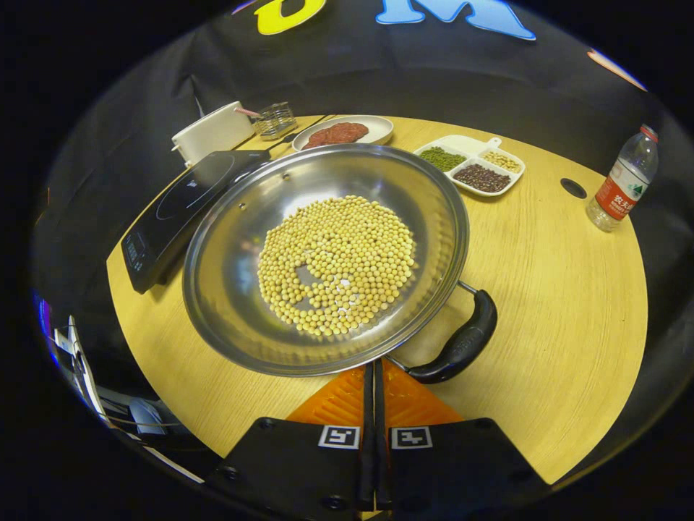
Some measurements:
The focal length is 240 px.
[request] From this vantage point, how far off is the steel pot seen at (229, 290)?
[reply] Around 8.3 in
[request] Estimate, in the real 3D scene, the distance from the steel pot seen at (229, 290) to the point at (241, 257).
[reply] Around 1.9 in
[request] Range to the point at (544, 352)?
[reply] Around 5.5 in
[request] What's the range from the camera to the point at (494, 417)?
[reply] Around 4.8 in
